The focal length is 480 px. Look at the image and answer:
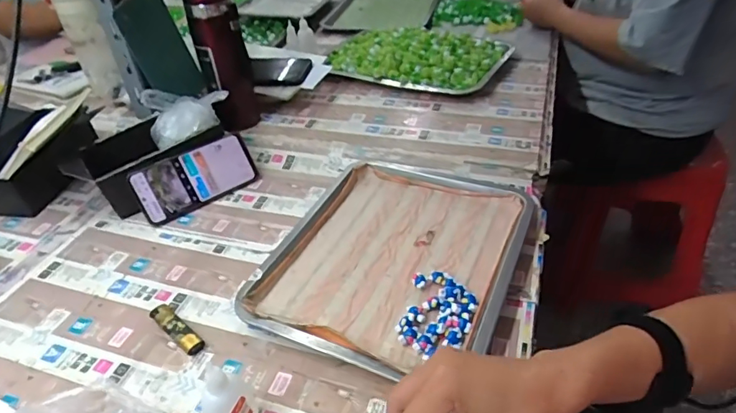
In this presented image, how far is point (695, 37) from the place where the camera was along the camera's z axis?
0.786 metres

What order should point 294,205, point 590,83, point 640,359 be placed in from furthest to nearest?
1. point 590,83
2. point 294,205
3. point 640,359

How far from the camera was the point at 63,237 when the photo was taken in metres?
0.637

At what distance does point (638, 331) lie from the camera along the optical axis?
0.356 m

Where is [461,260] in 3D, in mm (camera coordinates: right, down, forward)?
(106, 61, 548)

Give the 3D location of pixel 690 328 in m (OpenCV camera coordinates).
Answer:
(0.242, 0.092, 0.361)

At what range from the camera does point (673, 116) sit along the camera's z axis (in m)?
0.875

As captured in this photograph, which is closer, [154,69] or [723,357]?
[723,357]

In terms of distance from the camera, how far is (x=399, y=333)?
477 mm

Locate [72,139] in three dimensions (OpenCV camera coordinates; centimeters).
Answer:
(-42.2, -9.6, 68.6)

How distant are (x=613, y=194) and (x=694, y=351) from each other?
84.5 centimetres

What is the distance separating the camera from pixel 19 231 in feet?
2.143

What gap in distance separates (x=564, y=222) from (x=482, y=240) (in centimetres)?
69.6

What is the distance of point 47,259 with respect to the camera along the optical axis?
60.6 cm

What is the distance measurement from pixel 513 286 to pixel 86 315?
47.1cm

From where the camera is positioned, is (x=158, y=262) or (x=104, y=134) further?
(x=104, y=134)

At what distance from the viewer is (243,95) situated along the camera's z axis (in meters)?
0.734

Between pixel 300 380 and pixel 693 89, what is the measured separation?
84.3 centimetres

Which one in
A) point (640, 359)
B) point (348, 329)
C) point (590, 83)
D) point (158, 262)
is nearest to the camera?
point (640, 359)

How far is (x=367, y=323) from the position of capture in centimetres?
50.1

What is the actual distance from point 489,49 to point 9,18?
3.613 feet

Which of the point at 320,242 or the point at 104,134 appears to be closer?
the point at 320,242

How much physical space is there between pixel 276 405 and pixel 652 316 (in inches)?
12.88
